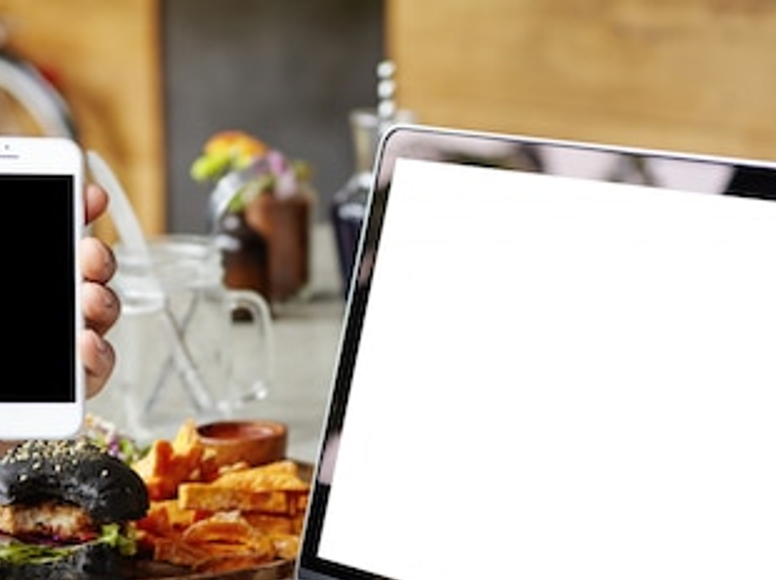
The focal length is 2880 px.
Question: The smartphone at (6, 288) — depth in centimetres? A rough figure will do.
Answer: 122

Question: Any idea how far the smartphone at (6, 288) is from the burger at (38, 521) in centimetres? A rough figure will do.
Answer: 11

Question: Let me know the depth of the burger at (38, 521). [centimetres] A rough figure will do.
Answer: 127

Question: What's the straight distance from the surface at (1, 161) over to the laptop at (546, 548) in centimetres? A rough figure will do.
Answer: 29

